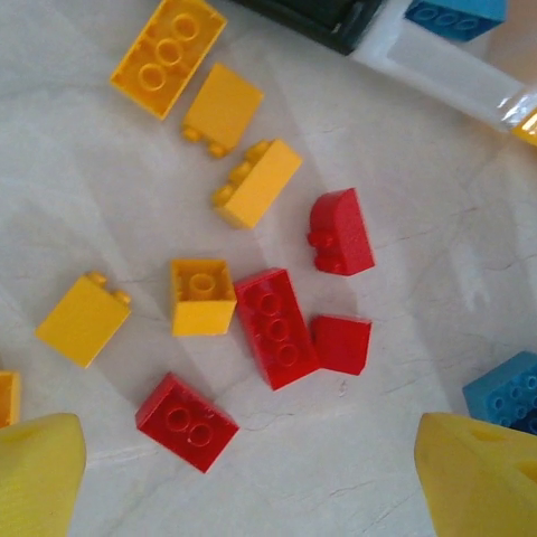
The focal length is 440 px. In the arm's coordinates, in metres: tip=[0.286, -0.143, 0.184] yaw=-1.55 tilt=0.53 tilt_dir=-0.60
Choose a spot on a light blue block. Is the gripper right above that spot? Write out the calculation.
Light blue block: at (517, 386)
Spot straight below the gripper: (152, 325)
Offset right in the picture ≈ 0.249 m
Offset up in the picture ≈ -0.055 m
Picture right, in the arm's axes = (cos(yaw), sin(yaw)) = (cos(-1.55), sin(-1.55)) = (0.021, -1.000)
Picture up, in the arm's axes = (-sin(yaw), cos(yaw)) = (1.000, 0.021)
Move = offset right × picture right + offset up × picture up = 0.249 × (0.021, -1.000) + (-0.055) × (1.000, 0.021) = (-0.050, -0.250) m
Goal = tip + move = (0.286, -0.143) + (-0.050, -0.250) = (0.236, -0.393) m
Distance to move = √((-0.050)² + (-0.250)²) = 0.255 m
Lined up (within 0.02 m)? 0.255 ≥ 0.02, so no
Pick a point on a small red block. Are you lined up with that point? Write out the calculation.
Small red block: at (177, 416)
Spot straight below the gripper: (152, 325)
Offset right in the picture ≈ 0.010 m
Offset up in the picture ≈ -0.049 m
Picture right, in the arm's axes = (cos(yaw), sin(yaw)) = (cos(-1.55), sin(-1.55)) = (0.021, -1.000)
Picture up, in the arm's axes = (-sin(yaw), cos(yaw)) = (1.000, 0.021)
Move = offset right × picture right + offset up × picture up = 0.010 × (0.021, -1.000) + (-0.049) × (1.000, 0.021) = (-0.049, -0.011) m
Goal = tip + move = (0.286, -0.143) + (-0.049, -0.011) = (0.237, -0.154) m
Distance to move = √((-0.049)² + (-0.011)²) = 0.050 m
Lined up (within 0.02 m)? 0.050 ≥ 0.02, so no
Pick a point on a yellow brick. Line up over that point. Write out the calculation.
Yellow brick: at (161, 60)
Spot straight below the gripper: (152, 325)
Offset right in the picture ≈ 0.002 m
Offset up in the picture ≈ 0.137 m
Picture right, in the arm's axes = (cos(yaw), sin(yaw)) = (cos(-1.55), sin(-1.55)) = (0.021, -1.000)
Picture up, in the arm's axes = (-sin(yaw), cos(yaw)) = (1.000, 0.021)
Move = offset right × picture right + offset up × picture up = 0.002 × (0.021, -1.000) + 0.137 × (1.000, 0.021) = (0.137, 0.001) m
Goal = tip + move = (0.286, -0.143) + (0.137, 0.001) = (0.423, -0.142) m
Distance to move = √(0.137² + 0.001²) = 0.137 m
Lined up before the move (within 0.02 m)? 0.137 ≥ 0.02, so no
